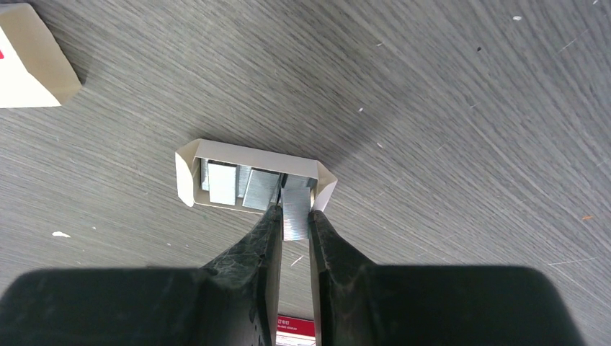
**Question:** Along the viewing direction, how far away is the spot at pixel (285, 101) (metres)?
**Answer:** Roughly 0.123 m.

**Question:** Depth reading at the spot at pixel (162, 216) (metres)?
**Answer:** 0.180 m.

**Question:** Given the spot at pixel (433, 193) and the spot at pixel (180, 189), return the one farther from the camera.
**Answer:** The spot at pixel (433, 193), by depth.

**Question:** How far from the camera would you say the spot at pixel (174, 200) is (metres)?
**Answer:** The depth is 0.169 m.

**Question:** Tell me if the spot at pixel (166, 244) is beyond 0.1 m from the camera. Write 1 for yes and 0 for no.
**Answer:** 1

